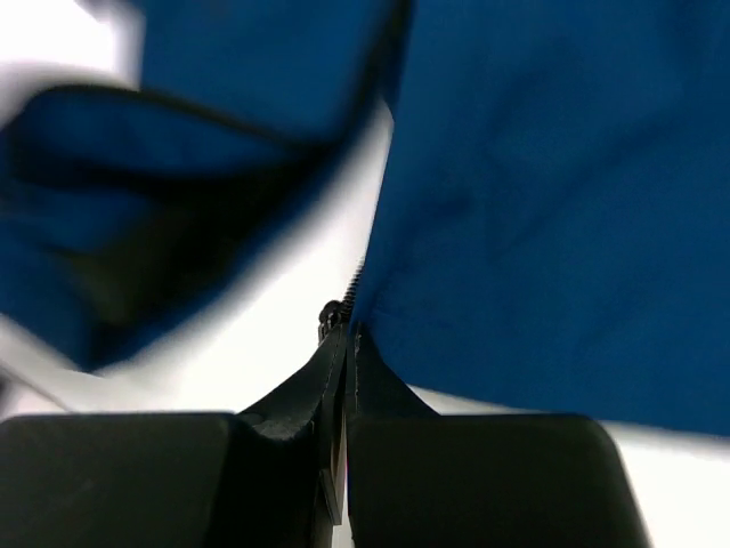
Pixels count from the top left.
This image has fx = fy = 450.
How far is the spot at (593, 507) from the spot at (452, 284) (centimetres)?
18.9 centimeters.
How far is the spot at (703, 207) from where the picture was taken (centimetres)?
19.6 centimeters.
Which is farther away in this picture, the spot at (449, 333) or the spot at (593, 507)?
The spot at (449, 333).
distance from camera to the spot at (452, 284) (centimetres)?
21.6 centimeters.
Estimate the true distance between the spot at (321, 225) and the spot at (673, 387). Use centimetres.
19.9 centimeters.
